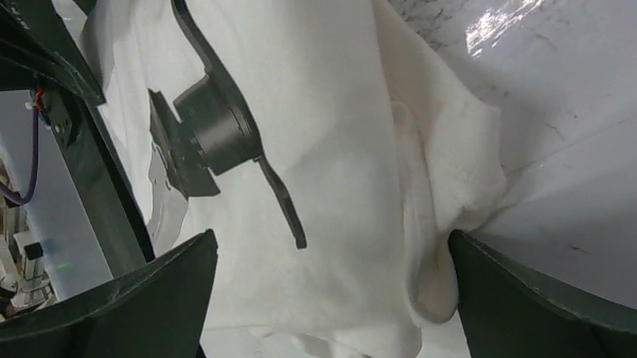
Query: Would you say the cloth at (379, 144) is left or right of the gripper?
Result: For alignment with the cloth, the direction of travel is right.
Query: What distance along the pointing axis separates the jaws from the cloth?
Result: Only counting the approach direction, the cloth is forward of the fingertip plane by 0.013 meters.
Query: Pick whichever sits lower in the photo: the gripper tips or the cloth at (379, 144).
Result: In the photo, the gripper tips appear lower than the cloth at (379, 144).
